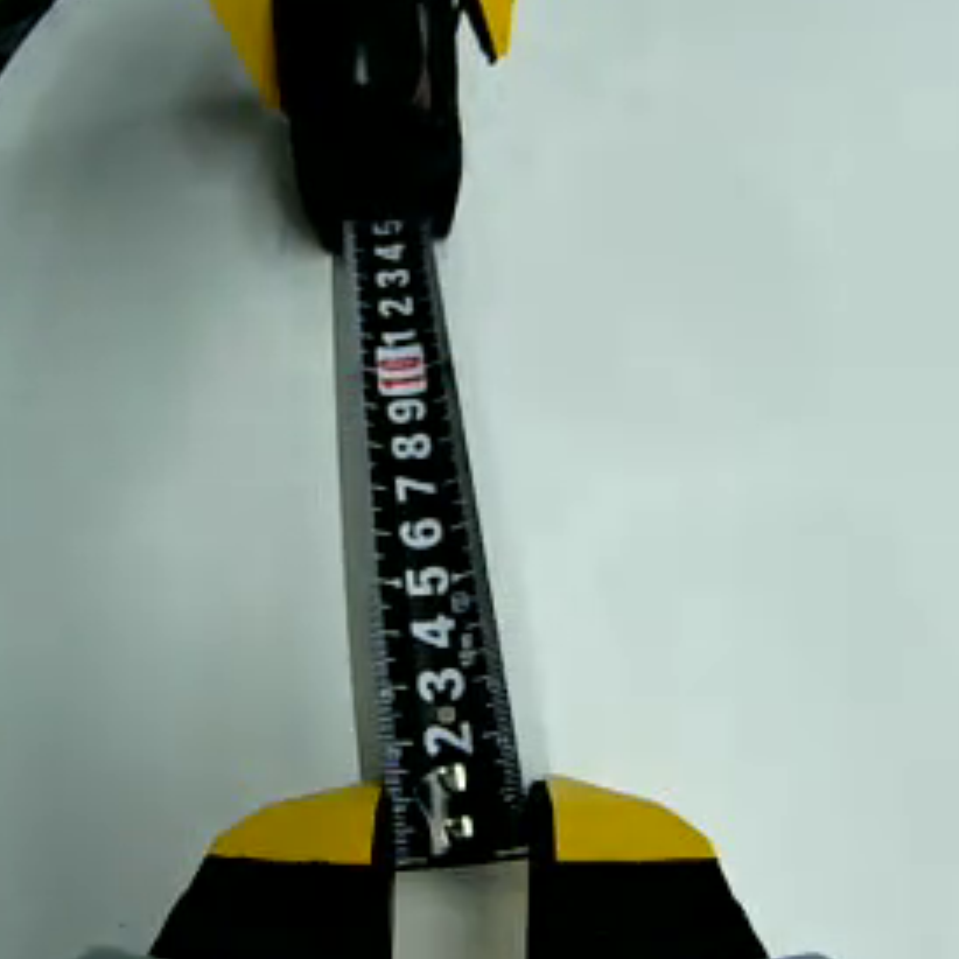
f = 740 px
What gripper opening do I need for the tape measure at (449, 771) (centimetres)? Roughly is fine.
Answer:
My estimate is 2 centimetres.
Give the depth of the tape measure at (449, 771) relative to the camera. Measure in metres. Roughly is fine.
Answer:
Approximately 0.11 metres.
